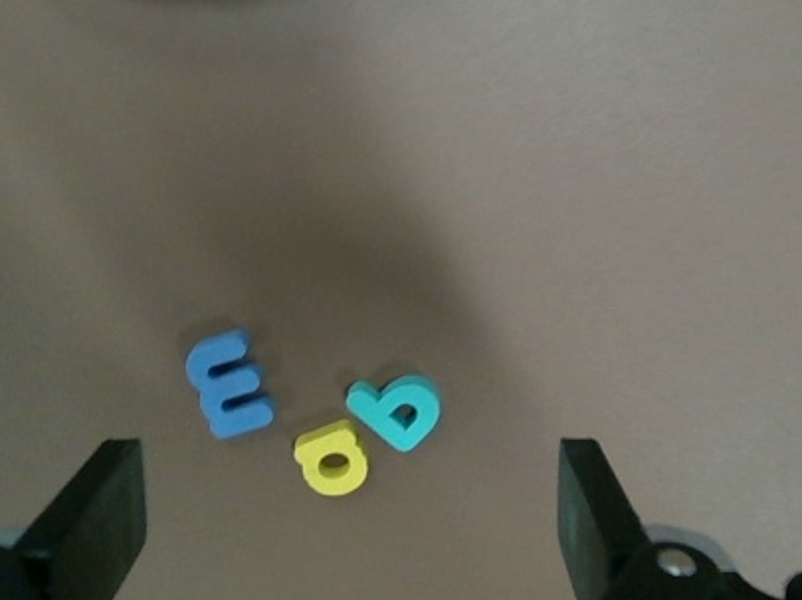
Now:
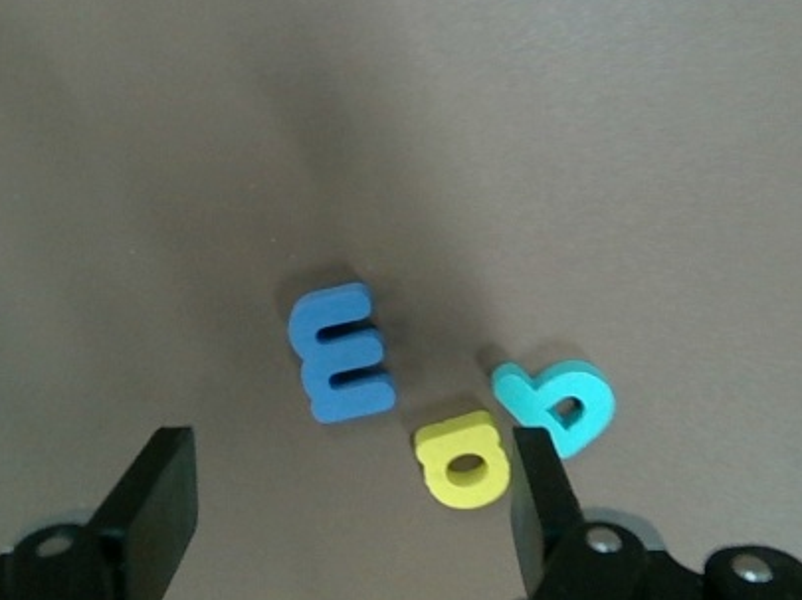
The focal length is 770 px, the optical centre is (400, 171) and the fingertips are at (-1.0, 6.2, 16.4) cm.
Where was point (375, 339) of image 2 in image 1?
[253, 371]
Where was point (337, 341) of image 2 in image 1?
[224, 375]
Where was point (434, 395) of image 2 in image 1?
[305, 410]
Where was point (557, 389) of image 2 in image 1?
[395, 398]
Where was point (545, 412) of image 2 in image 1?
[388, 418]
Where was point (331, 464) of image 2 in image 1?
[227, 470]
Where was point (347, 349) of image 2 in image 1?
[232, 381]
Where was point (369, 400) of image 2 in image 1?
[253, 419]
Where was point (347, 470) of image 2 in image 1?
[244, 473]
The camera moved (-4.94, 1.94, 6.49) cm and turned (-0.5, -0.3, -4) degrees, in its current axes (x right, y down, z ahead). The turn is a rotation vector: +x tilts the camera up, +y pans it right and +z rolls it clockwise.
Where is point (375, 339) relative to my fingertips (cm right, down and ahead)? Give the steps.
Match in image 1: (253, 371)
Lens distortion: small
Corrected for the turn = (253, 371) rotated by (0.5, 0.3, 4) degrees = (244, 353)
Parallax in x = 244 - 375 = -131 px
Pixels from centre = 244 - 400 = -156 px
Depth = (focal length * move right - pixels from centre * move ahead) / parallax = (770 * (-4.94) - (-156) * 6.49) / (-131) = (-3803.8 - (-1012.44)) / (-131) = -2791.36 / (-131) = 21.3 cm
Right of the camera = (x - centre x) * depth / focal length = (375 - 400) * 21.3 / 770 = -0.7 cm
Down from the camera = (y - centre y) * depth / focal length = (339 - 171) * 21.3 / 770 = 4.6 cm
Offset = (right, down, depth) - fingertips = (-0.7, 4.6, 21.3) - (-1.0, 6.2, 16.4) = (0.3, -1.6, 4.9) cm
If I closed now, would that point be between the fingertips? no
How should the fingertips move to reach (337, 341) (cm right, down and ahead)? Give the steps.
Match in image 1: (224, 375)
Lens distortion: small
Corrected for the turn = (224, 375) rotated by (0.5, 0.3, 4) degrees = (215, 355)
Parallax in x = 215 - 337 = -122 px
Pixels from centre = 215 - 400 = -185 px
Depth = (focal length * move right - pixels from centre * move ahead) / parallax = (770 * (-4.94) - (-185) * 6.49) / (-122) = (-3803.8 - (-1200.65)) / (-122) = -2603.15 / (-122) = 21.3 cm
Right of the camera = (x - centre x) * depth / focal length = (337 - 400) * 21.3 / 770 = -1.7 cm
Down from the camera = (y - centre y) * depth / focal length = (341 - 171) * 21.3 / 770 = 4.7 cm
Offset = (right, down, depth) - fingertips = (-1.7, 4.7, 21.3) - (-1.0, 6.2, 16.4) = (-0.7, -1.5, 4.9) cm
If I closed now, would that point be between the fingertips? no
